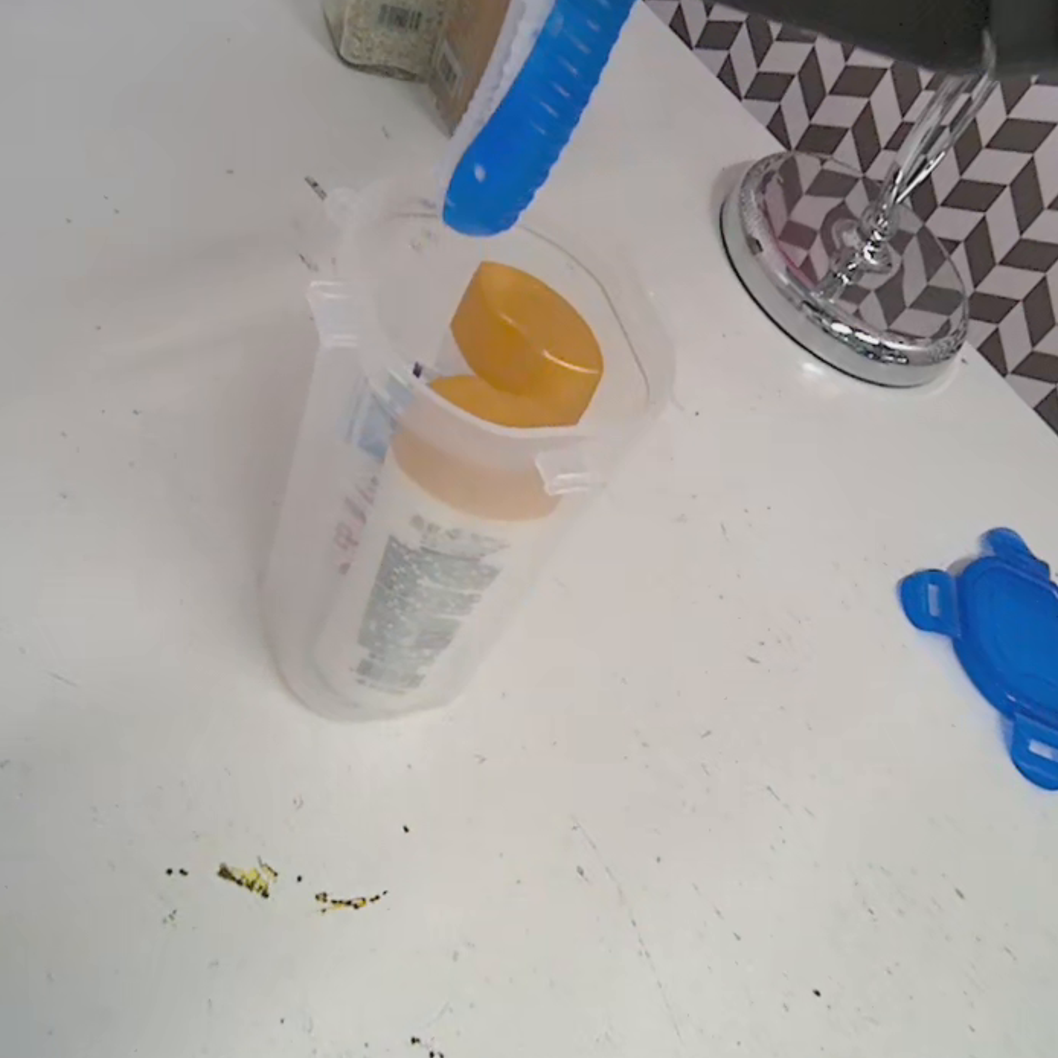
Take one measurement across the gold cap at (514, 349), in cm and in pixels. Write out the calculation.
True size ≈ 3.8 cm
Opposite edges: (450, 324), (600, 384)
Apparent size = √((600 - 450)² + (384 - 324)²) = 162 px
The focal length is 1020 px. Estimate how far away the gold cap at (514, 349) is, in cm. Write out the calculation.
Depth = focal length · true size / apparent size = 1020 · 3.8 / 162 = 23.9 cm
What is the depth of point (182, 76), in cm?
44.3
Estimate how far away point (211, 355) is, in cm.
37.1
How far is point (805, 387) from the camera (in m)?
0.506
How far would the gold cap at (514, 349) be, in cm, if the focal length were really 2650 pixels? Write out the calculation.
Depth = focal length · true size / apparent size = 2650 · 3.8 / 162 = 62.2 cm
